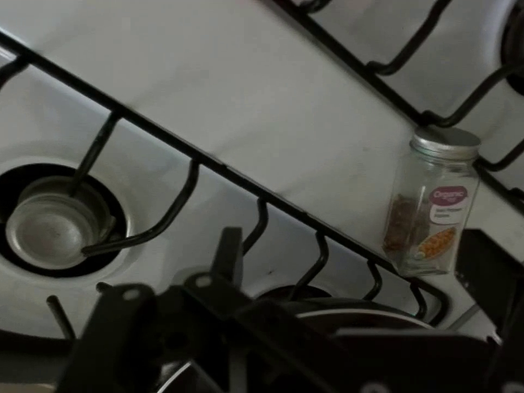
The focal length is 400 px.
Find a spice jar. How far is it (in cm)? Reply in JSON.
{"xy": [436, 182], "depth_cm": 26.0}
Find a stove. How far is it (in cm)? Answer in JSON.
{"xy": [33, 142], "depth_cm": 27.5}
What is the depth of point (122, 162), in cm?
29.1
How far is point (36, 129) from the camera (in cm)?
27.0
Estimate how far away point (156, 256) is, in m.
0.334
